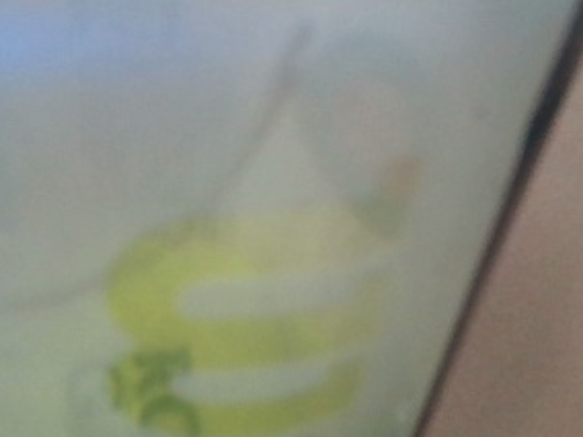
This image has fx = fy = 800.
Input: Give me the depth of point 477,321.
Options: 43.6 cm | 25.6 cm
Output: 25.6 cm
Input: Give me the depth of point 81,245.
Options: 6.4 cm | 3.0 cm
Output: 6.4 cm
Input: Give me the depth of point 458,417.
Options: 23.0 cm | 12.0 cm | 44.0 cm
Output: 23.0 cm
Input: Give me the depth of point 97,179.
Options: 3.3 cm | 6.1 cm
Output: 6.1 cm
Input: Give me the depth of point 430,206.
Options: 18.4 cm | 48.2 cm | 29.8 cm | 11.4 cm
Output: 18.4 cm
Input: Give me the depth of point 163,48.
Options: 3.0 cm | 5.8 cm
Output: 5.8 cm
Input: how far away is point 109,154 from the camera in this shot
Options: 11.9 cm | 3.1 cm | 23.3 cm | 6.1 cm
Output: 6.1 cm
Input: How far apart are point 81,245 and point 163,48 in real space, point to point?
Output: 1.8 cm
